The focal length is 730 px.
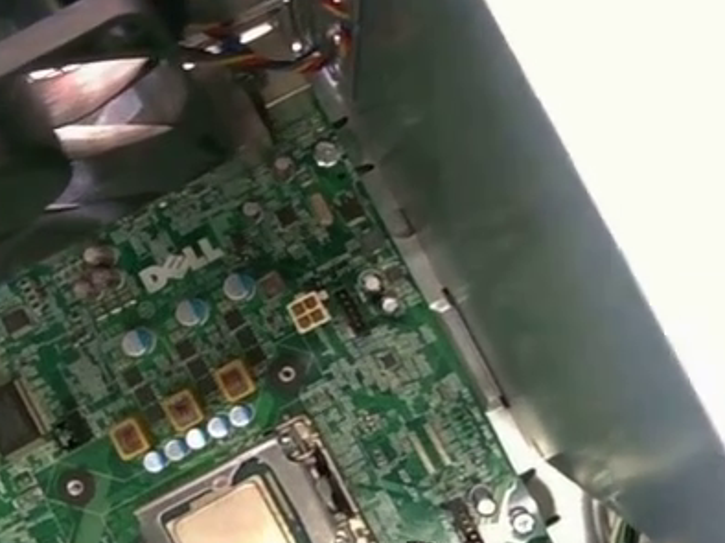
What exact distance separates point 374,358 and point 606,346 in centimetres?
12.1

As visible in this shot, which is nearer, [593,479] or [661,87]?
[661,87]

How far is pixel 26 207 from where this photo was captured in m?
0.14

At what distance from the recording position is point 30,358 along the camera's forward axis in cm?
22.7

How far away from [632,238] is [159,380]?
0.17 meters

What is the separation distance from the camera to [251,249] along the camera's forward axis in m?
0.23

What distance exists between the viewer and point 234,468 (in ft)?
0.73

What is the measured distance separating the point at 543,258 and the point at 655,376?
1.20 inches

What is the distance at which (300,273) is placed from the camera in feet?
0.76

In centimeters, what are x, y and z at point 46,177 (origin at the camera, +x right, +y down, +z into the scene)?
(-5.8, -1.7, 13.4)

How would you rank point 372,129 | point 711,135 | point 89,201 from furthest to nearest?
point 372,129 → point 89,201 → point 711,135

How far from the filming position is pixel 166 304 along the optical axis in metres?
0.23

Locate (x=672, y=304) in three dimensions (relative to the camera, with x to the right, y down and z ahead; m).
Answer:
(0.039, 0.004, 0.092)

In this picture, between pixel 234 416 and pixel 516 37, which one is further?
pixel 234 416

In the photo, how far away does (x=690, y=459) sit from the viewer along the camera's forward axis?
105 mm

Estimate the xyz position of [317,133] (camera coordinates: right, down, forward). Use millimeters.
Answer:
(-14, -44, 234)

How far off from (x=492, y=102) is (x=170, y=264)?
0.15 m

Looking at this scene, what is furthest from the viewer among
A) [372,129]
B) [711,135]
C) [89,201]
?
[372,129]

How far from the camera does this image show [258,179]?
233mm

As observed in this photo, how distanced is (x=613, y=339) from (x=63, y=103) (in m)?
0.10

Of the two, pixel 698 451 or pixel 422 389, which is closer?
pixel 698 451

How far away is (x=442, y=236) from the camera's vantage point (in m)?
0.20

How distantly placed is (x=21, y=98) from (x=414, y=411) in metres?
0.15
